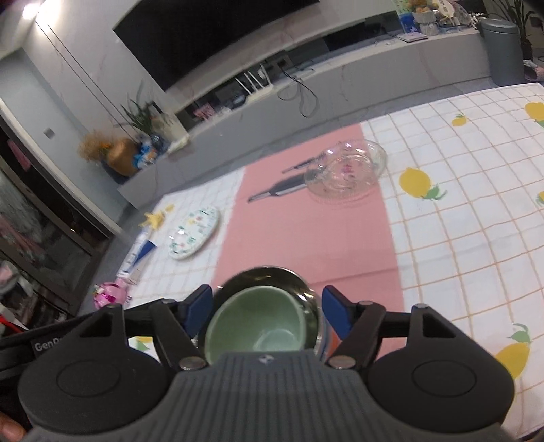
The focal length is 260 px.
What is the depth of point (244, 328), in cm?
22.6
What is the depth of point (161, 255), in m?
0.570
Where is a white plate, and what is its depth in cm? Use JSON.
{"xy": [199, 224], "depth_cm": 54.7}
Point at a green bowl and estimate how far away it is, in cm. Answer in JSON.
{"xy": [261, 318], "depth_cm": 22.6}
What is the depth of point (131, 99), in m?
1.640
